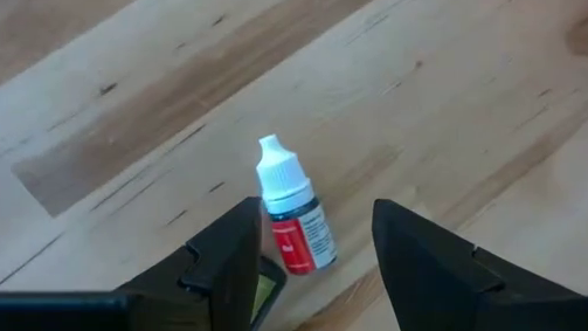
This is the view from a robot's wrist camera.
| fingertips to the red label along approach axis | 13 millimeters |
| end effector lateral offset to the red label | 10 millimeters left |
